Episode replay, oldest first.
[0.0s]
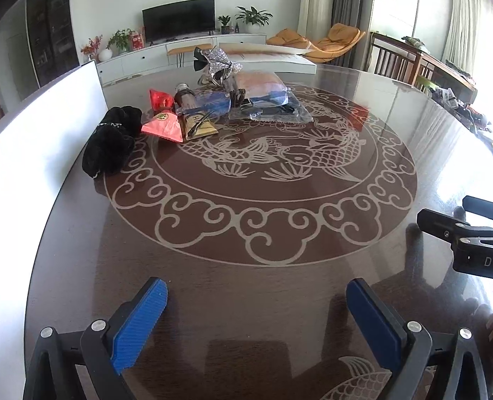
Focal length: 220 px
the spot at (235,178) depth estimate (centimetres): 17
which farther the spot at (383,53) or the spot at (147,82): spot at (383,53)
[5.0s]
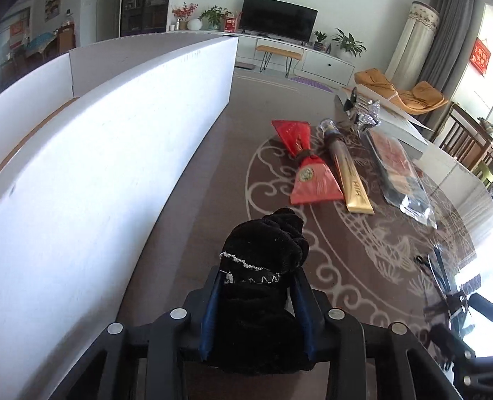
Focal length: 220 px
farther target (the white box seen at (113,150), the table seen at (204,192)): table
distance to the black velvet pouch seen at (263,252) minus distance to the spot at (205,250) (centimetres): -4
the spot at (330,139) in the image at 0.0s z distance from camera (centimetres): 22
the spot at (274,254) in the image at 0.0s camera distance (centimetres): 13
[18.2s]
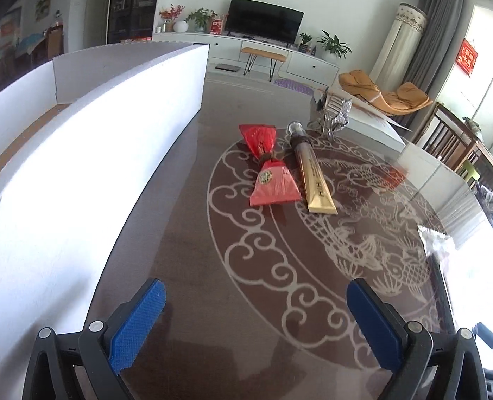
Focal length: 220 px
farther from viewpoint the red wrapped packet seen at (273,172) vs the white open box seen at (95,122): red wrapped packet
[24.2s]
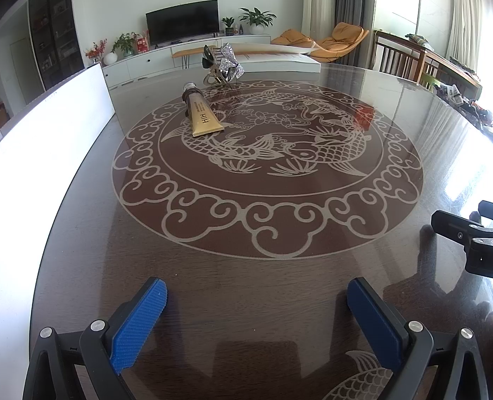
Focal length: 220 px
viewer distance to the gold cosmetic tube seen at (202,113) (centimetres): 23
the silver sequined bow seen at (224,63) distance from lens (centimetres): 29
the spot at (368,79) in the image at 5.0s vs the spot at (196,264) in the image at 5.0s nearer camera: spot at (196,264) in the image at 5.0s
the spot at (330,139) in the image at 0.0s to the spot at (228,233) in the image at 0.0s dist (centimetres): 15
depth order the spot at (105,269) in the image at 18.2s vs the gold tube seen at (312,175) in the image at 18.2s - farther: gold tube seen at (312,175) in the image at 18.2s
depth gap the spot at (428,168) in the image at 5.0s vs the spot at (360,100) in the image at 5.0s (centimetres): 6
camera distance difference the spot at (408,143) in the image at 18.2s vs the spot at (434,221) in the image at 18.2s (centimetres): 21
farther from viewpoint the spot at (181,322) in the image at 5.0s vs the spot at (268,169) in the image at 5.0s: spot at (268,169) in the image at 5.0s
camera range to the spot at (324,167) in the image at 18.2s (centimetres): 26
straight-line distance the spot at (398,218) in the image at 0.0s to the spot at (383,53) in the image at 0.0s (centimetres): 247
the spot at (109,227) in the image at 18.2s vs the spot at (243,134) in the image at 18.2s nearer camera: spot at (109,227) in the image at 18.2s
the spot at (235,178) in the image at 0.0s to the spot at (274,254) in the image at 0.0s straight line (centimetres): 7
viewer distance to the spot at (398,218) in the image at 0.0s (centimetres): 15
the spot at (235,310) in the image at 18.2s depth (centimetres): 13
